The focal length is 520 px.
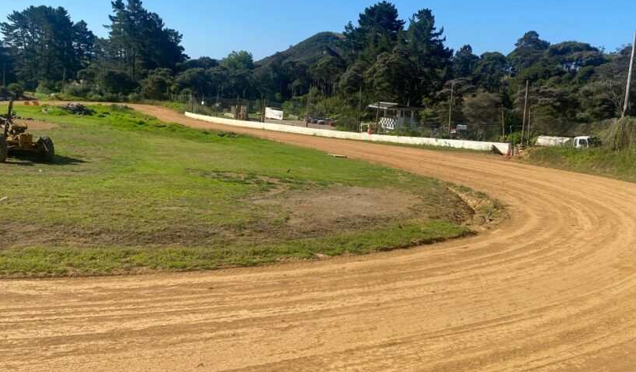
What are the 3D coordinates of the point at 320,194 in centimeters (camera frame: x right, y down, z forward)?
(7, 23, 1454)

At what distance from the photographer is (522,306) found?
22.5 feet

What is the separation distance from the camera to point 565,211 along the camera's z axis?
15.2 meters

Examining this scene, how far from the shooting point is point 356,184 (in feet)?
55.8

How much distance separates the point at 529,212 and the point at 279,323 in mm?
11174

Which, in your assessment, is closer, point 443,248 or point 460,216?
point 443,248

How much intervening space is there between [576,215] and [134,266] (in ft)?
39.8

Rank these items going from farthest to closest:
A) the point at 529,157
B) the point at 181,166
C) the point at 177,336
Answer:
the point at 529,157 → the point at 181,166 → the point at 177,336

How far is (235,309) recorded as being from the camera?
20.5ft

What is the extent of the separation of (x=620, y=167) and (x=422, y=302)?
22187 mm

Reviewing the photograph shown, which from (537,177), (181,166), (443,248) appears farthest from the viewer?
(537,177)

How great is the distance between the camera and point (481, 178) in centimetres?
2271

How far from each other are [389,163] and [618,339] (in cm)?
2120

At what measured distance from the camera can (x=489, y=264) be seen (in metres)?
8.98

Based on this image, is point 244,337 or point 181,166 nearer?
point 244,337

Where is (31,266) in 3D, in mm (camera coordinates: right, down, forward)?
(-3853, 1092, 7181)

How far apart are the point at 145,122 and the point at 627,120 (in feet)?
96.2

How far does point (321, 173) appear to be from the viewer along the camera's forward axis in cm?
1915

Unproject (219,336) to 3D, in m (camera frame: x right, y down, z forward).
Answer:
(-1.02, 1.56, 5.44)

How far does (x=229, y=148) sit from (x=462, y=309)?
845 inches

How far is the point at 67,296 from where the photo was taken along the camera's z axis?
6.33 meters

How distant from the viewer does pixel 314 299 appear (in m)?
6.75

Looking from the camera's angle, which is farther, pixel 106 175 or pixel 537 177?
pixel 537 177
